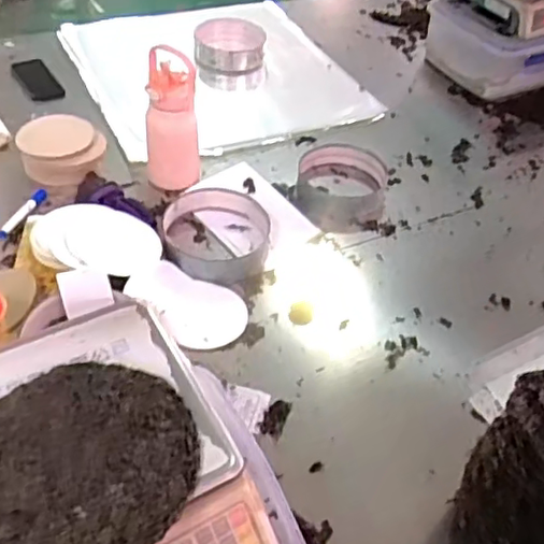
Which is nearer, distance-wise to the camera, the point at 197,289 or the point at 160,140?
the point at 197,289

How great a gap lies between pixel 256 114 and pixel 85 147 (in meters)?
0.48

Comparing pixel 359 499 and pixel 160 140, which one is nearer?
pixel 359 499

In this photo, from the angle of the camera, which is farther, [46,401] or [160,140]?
[160,140]

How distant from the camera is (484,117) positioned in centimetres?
158.5

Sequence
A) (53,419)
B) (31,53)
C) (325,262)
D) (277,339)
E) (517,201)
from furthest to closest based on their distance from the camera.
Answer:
1. (31,53)
2. (517,201)
3. (325,262)
4. (277,339)
5. (53,419)

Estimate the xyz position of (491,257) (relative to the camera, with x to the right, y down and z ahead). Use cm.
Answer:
(41.6, -2.7, 126.9)

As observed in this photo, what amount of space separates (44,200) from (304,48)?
0.83m

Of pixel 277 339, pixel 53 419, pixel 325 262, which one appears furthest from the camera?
pixel 325 262

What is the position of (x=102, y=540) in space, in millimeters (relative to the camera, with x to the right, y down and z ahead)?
(-132, 209, 537)

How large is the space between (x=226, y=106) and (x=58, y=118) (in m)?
0.46

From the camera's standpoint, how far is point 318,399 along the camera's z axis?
100.5 cm

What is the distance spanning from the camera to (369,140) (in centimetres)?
154.0

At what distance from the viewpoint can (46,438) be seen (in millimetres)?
595

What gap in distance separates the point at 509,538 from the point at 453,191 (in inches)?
32.91

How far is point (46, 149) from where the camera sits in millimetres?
1244

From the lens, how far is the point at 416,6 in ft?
6.72

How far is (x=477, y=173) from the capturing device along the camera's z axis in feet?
4.71

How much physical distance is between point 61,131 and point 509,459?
0.96 meters

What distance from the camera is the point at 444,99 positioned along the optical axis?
1.65m

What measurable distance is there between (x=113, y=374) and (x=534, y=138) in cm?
123.7

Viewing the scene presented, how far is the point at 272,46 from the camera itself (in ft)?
5.70

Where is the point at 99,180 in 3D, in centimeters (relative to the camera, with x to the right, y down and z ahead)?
(-32.7, -17.4, 128.6)
